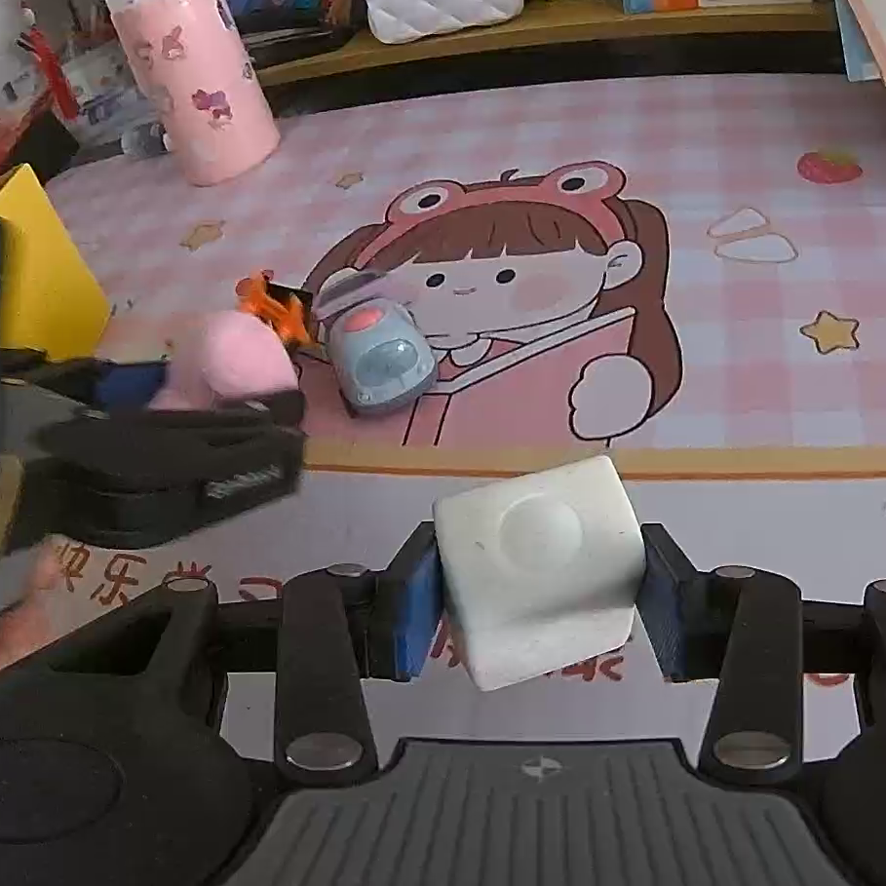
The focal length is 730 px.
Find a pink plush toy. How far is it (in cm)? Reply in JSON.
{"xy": [237, 349], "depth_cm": 24.2}
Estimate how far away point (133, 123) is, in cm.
72.9
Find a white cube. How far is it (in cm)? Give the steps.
Location: (539, 573)
Edges: (447, 597), (643, 549)
Size in pixels = √((643 − 447)² + (597 − 549)²) = 202 px
Actual size ≈ 3.5 cm
Distance from the camera = focal length × actual size ÷ size in pixels = 730 × 3.5 ÷ 202 = 12.6 cm
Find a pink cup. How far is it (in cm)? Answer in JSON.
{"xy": [198, 81], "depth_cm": 46.8}
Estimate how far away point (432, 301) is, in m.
0.353
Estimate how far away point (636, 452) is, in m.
0.263
